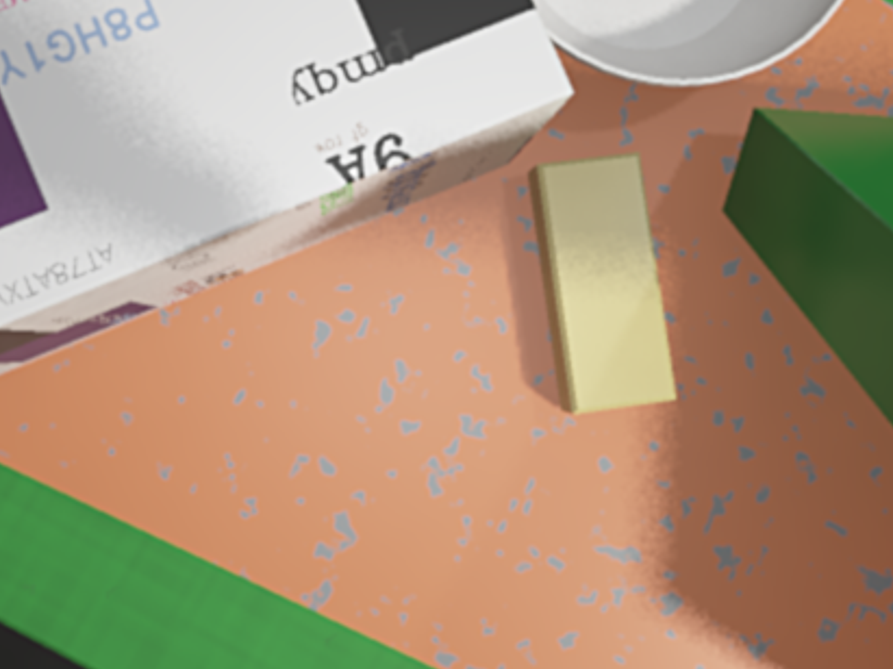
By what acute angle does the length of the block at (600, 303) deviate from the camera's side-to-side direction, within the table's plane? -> 82 deg.
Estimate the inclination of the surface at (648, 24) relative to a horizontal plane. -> 0 deg.
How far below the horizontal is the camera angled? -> 83 deg.
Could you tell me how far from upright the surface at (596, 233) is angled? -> 90 deg.
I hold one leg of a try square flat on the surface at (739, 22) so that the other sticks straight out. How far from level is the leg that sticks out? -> 47 deg.
